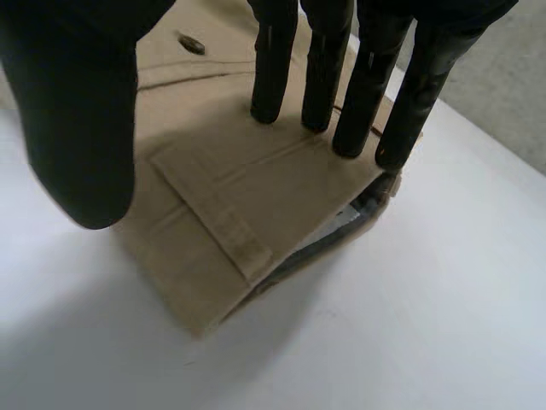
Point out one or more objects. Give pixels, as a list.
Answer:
- shorts (231, 196)

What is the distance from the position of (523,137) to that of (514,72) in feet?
0.341

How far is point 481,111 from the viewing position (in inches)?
21.75

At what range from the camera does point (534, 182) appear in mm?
502

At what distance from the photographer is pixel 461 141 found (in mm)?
492

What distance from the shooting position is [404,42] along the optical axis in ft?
1.902

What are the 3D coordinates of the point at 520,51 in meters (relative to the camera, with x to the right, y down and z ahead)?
(0.376, -0.225, 0.499)

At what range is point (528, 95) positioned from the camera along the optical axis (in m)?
0.511

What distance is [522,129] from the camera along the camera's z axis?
53.0 cm

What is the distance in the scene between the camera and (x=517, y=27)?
49.1 centimetres

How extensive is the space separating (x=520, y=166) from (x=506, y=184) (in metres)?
0.098

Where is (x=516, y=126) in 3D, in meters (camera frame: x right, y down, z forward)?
(0.395, -0.121, 0.533)

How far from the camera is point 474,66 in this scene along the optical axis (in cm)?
53.7

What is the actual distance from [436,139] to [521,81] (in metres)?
0.192
